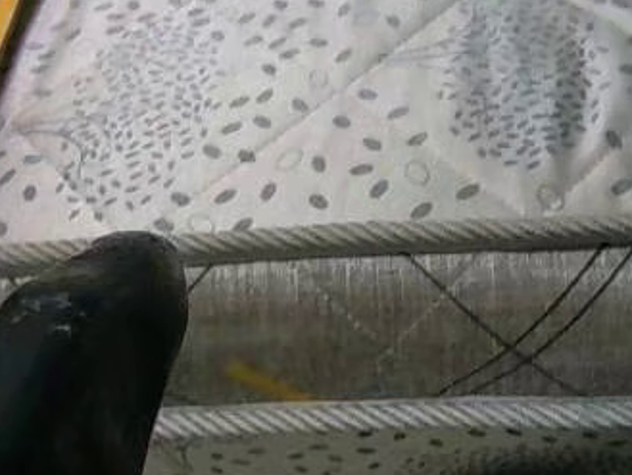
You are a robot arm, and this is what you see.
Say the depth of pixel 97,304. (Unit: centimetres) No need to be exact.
8 centimetres
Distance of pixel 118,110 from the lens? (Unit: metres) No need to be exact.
0.33 metres
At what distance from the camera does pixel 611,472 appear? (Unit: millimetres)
336 millimetres
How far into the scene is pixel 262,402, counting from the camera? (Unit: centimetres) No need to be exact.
30 centimetres
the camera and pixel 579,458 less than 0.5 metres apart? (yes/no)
yes
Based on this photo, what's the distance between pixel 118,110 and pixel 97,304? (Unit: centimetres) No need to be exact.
26 centimetres
